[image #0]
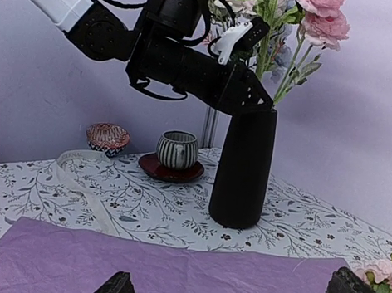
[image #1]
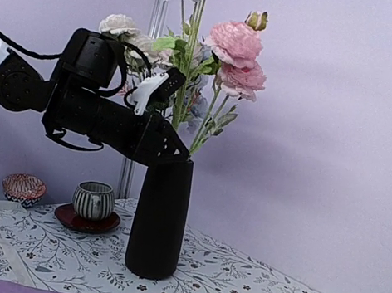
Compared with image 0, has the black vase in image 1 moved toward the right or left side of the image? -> Left
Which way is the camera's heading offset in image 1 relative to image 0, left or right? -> Right
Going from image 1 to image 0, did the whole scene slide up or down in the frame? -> Up
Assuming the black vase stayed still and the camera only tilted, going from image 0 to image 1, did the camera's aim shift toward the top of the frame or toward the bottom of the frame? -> Toward the top of the frame
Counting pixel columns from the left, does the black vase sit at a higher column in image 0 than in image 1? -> Yes
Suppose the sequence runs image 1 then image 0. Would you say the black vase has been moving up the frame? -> Yes
